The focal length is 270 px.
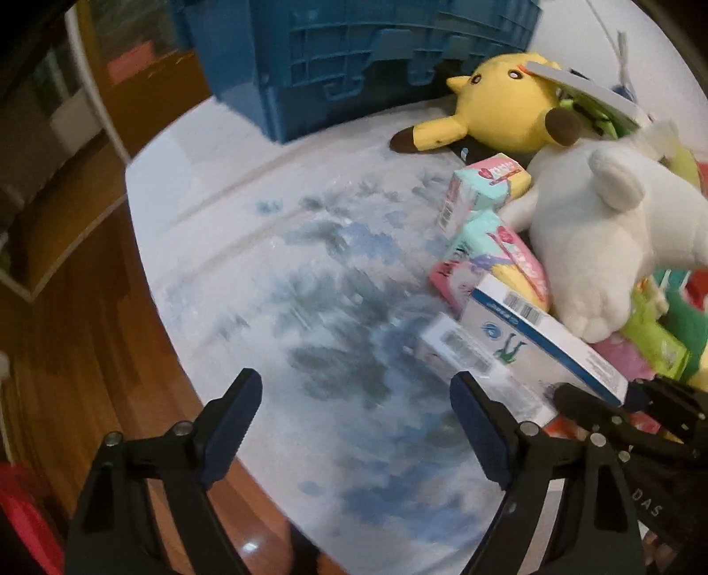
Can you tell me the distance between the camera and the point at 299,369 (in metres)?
0.189

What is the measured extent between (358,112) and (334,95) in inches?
4.11

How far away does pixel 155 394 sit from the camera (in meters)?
0.847

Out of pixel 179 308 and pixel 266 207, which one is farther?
pixel 266 207

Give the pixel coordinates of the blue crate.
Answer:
(354, 58)

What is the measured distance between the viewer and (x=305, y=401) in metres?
0.179

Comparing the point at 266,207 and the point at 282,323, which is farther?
the point at 266,207

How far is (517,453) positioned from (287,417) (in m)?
0.153

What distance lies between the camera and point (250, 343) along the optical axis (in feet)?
0.641

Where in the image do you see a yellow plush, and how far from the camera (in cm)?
[505, 106], 20.6 cm

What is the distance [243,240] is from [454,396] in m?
0.215

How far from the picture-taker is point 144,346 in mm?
922

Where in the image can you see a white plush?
(620, 239)

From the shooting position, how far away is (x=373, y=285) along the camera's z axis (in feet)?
0.717

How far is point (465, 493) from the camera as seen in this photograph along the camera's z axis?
149mm

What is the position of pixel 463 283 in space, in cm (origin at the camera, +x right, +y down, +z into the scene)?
(7.6, -1.0, 17.9)

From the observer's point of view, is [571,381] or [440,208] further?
[440,208]

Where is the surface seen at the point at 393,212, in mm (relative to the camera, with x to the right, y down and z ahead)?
(39, -83, 252)

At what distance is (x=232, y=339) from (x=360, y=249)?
0.426 ft

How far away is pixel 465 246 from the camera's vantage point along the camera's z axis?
161mm
